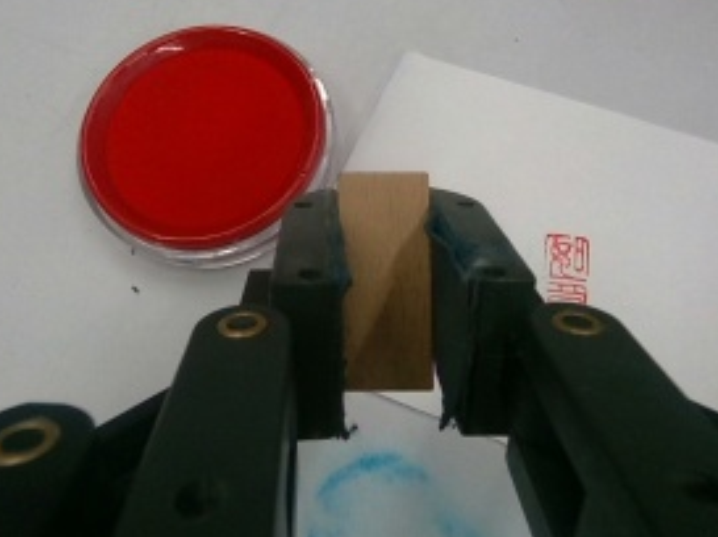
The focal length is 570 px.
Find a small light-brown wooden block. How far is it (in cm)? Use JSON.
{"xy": [382, 198], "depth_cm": 10.1}
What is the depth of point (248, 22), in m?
0.201
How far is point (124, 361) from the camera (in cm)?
16.8
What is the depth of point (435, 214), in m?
0.101
